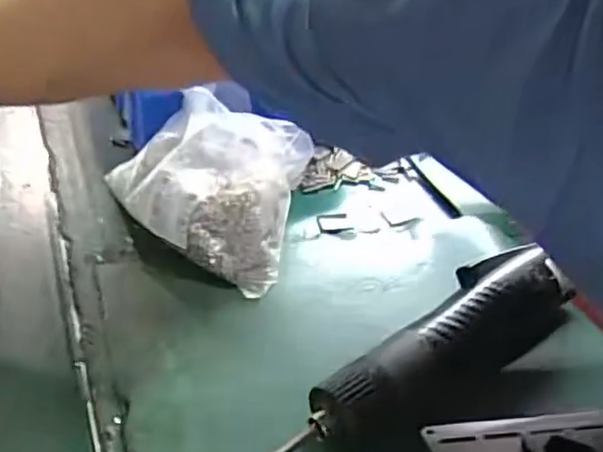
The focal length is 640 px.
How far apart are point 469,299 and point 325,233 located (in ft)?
0.404

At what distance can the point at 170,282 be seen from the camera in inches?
15.31

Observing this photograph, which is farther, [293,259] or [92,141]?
[92,141]

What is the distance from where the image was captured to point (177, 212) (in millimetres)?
384

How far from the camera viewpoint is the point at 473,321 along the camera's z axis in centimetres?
34.7

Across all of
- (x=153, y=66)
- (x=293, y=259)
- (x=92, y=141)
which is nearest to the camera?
(x=153, y=66)

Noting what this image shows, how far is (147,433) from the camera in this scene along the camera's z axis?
0.302 m

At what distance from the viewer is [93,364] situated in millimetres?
330

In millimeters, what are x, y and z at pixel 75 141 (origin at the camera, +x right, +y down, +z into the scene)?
(-183, -68, 498)

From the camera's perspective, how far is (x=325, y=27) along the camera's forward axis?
0.266 m

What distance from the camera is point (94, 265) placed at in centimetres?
39.0

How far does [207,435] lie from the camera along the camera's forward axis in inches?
12.16

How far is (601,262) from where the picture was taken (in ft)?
0.873

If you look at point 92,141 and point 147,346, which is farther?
point 92,141

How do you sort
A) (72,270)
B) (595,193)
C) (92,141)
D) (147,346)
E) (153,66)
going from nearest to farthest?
(595,193) → (153,66) → (147,346) → (72,270) → (92,141)

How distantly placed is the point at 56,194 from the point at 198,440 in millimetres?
227

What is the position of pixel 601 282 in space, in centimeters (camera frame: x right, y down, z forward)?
(11.8, 2.2, 26.9)

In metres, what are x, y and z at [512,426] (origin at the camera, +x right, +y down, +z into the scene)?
(0.086, 0.082, 0.276)

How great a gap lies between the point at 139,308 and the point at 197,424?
86 mm

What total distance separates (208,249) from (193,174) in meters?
0.055

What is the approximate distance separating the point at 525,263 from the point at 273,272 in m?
0.143

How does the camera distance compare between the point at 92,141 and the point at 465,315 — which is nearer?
the point at 465,315

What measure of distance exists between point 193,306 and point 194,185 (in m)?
0.077
